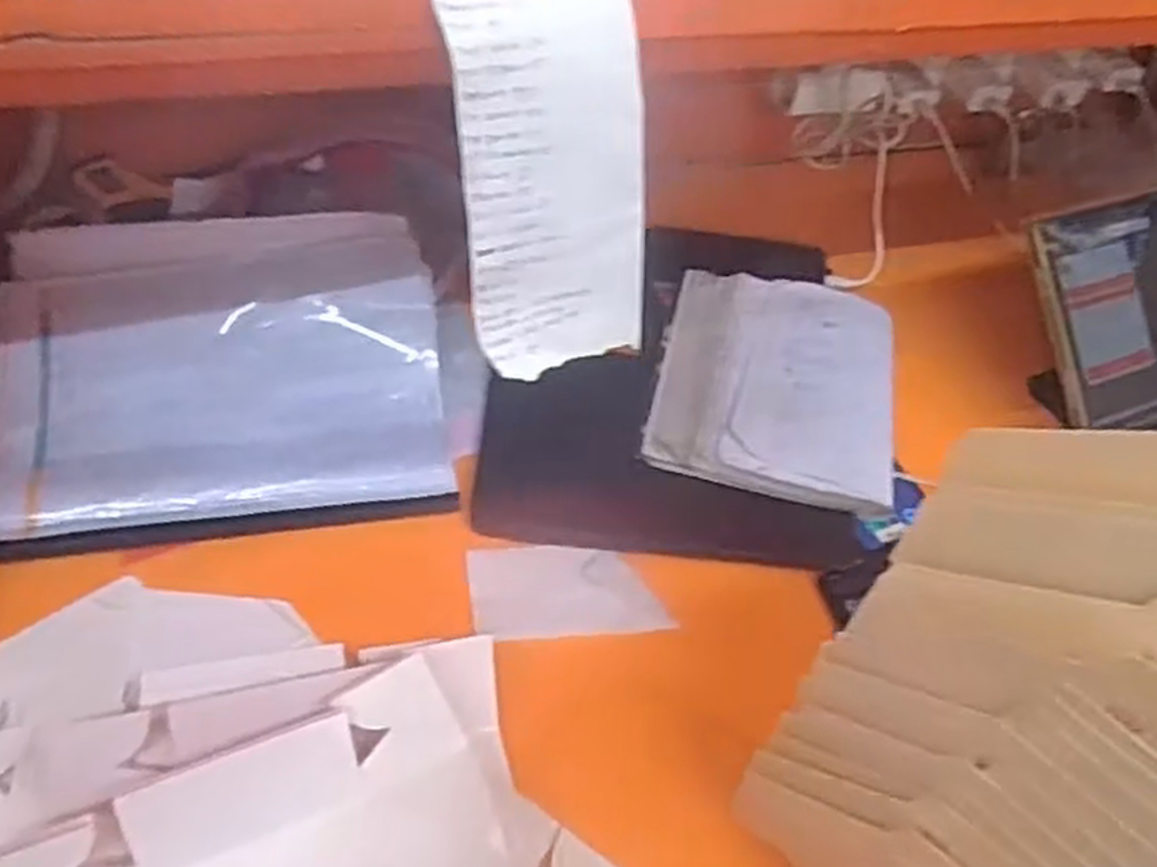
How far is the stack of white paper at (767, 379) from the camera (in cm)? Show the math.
Edge pixels: (642, 432), (895, 432)
Real size ≈ 19.1 cm
Apparent size = 895 - 642 = 253 px
Focal length ≈ 1010 px
Depth = focal length * real size / apparent size = 1010 * 19.1 / 253 = 76.2 cm
